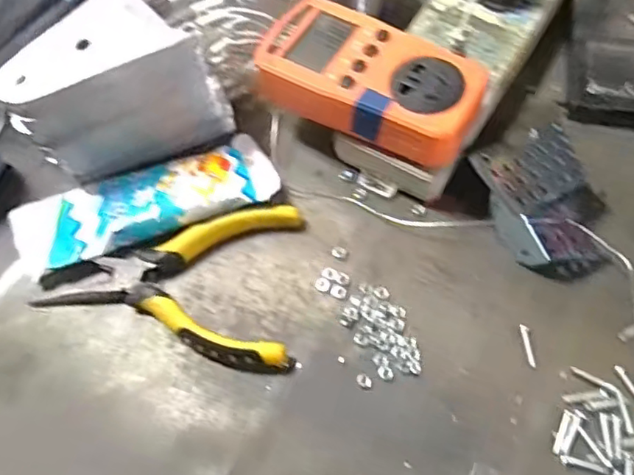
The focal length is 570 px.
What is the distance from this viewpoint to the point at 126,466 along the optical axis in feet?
0.99

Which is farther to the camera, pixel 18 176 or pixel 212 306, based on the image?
pixel 18 176

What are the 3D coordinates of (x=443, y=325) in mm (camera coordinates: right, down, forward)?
(71, 49, 317)

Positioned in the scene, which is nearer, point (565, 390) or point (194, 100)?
point (565, 390)

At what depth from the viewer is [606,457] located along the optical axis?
0.27 m

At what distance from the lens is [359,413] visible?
0.30 metres

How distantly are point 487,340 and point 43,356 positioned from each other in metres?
0.25

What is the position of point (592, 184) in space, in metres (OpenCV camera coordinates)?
(0.176, -0.034, 0.354)

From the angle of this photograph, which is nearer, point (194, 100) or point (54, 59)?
point (54, 59)

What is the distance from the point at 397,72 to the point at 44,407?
266 mm

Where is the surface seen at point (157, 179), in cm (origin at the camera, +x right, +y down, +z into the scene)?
(-9.7, -3.5, 35.6)

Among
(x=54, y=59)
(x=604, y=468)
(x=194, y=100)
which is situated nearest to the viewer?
(x=604, y=468)

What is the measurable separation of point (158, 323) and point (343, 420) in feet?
0.39

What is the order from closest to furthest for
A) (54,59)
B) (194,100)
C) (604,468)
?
(604,468) < (54,59) < (194,100)

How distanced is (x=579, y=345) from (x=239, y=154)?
9.14 inches

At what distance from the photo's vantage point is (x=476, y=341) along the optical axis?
0.31 metres

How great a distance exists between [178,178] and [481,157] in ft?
0.60

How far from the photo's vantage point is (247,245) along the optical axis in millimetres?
354

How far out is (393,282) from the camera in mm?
331

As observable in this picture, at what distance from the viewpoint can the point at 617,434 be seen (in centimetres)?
27.9

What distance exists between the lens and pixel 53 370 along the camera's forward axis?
32.5 cm

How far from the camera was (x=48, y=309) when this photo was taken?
0.34 metres

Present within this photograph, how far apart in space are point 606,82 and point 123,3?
308 millimetres
